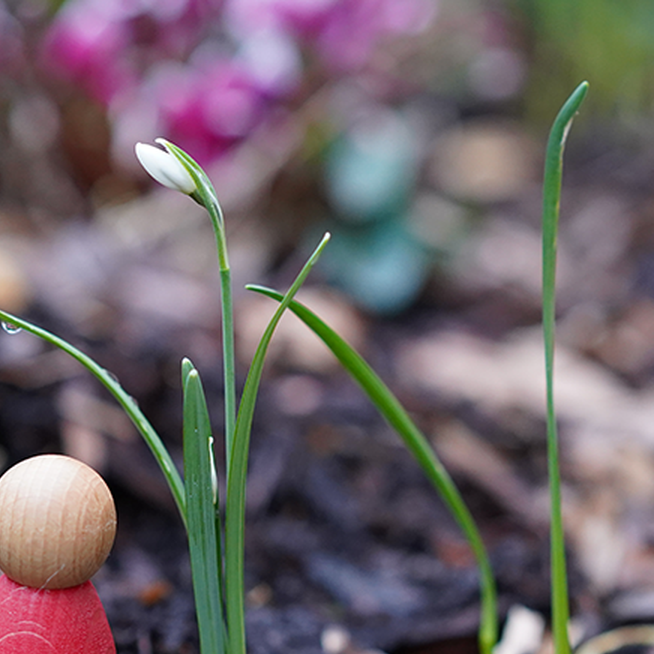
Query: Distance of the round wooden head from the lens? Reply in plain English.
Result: The camera is 0.225 meters from the round wooden head.
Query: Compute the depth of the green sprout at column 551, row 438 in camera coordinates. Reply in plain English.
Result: It's 0.244 meters away.
